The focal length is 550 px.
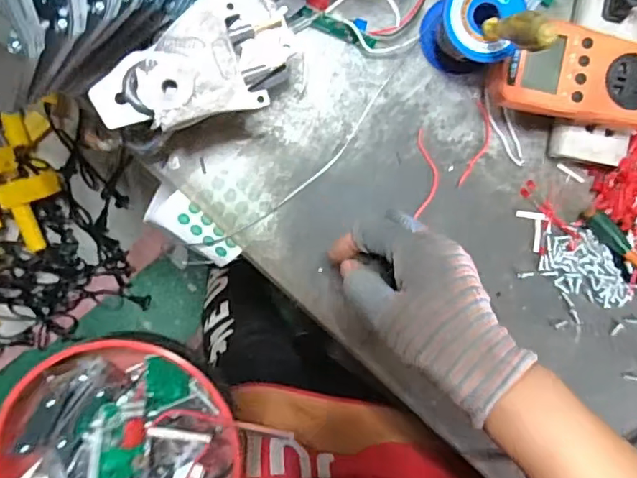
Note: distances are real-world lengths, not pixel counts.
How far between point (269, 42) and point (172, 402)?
26.8cm

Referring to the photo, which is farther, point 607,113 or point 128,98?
point 607,113

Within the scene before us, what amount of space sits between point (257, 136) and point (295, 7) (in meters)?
0.10

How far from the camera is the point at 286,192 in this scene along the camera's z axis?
43.1cm

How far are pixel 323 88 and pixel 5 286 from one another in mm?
963

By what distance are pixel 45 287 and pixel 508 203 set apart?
101.2cm

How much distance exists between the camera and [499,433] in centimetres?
31.0

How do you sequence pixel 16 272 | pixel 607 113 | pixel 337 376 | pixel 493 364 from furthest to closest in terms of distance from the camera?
pixel 16 272 → pixel 337 376 → pixel 607 113 → pixel 493 364

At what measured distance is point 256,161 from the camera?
426 mm

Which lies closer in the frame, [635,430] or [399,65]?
[399,65]

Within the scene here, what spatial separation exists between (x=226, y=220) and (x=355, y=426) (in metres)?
0.32

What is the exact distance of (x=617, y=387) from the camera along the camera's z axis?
19.00 inches

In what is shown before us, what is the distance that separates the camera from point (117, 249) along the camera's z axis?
1180mm

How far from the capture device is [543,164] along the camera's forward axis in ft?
1.48

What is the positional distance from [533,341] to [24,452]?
387mm

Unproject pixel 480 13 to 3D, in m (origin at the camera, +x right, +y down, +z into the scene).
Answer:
(0.116, -0.161, 0.367)

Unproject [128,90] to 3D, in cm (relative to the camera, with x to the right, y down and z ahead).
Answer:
(-11.6, -9.1, 32.9)

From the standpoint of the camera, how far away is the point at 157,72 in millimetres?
328

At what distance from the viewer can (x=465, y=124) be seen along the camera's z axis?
439 millimetres

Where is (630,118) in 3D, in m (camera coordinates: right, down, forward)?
(0.233, -0.090, 0.389)

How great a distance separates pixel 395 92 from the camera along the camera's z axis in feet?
1.41

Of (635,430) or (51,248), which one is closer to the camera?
(635,430)

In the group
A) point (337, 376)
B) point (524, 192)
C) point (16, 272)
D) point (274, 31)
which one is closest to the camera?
point (274, 31)
